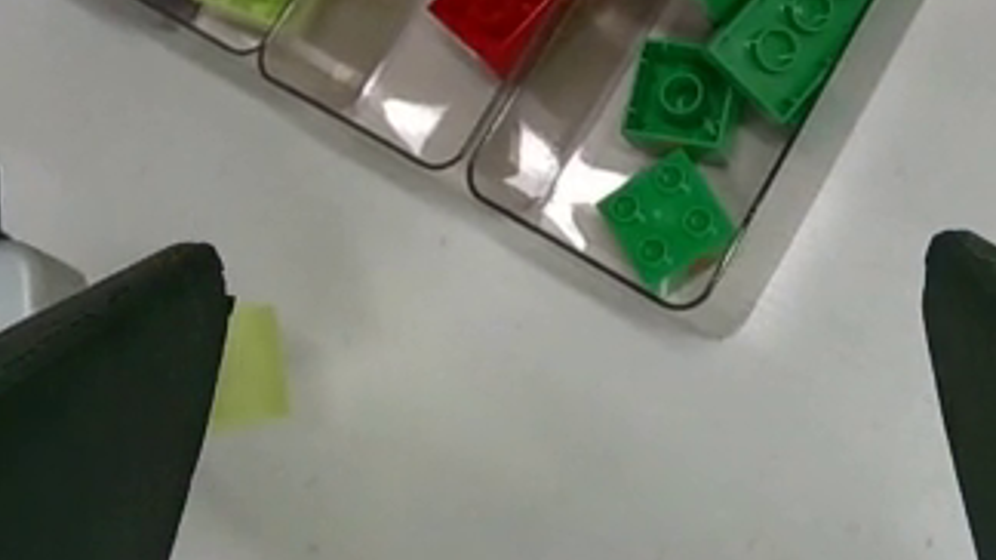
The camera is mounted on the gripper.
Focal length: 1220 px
> Which vertical line of a 3x3 composition grid lies closer to the green studded plastic brick at pixel 776,50: right or left?
Right.
> To get rid of the green studded plastic brick at pixel 776,50 with a single half-width crop, which side should I cut away, left or right?
Right.
